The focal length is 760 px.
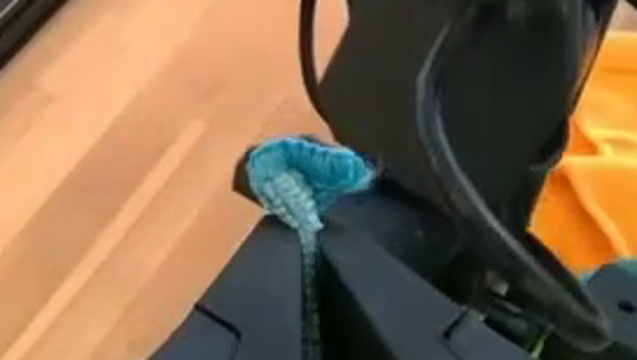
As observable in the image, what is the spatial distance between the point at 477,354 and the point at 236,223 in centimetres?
44.8

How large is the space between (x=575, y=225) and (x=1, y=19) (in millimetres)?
439

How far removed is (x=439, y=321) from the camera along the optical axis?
76 mm

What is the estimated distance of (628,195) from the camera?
51.6cm

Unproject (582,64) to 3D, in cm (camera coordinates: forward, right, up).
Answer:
(19.8, 6.6, 3.0)

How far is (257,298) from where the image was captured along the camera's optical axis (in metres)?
0.08

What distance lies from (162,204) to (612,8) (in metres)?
0.34

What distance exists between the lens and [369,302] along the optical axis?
3.16 inches

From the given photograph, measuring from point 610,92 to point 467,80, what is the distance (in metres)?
0.41

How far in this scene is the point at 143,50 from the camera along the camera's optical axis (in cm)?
56.8

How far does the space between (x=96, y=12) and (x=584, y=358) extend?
0.45 meters

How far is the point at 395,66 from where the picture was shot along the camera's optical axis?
211 mm

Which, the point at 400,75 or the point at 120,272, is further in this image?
the point at 120,272

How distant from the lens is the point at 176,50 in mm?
571

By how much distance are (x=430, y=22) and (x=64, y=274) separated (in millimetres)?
359

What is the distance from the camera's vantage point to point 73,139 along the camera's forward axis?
20.80 inches

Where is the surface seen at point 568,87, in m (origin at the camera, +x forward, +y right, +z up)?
(0.195, 0.061, 0.023)

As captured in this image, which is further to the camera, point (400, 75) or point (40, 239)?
point (40, 239)

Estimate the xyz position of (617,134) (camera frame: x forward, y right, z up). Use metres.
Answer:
(0.555, 0.207, 0.033)

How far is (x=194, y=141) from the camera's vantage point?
0.54m
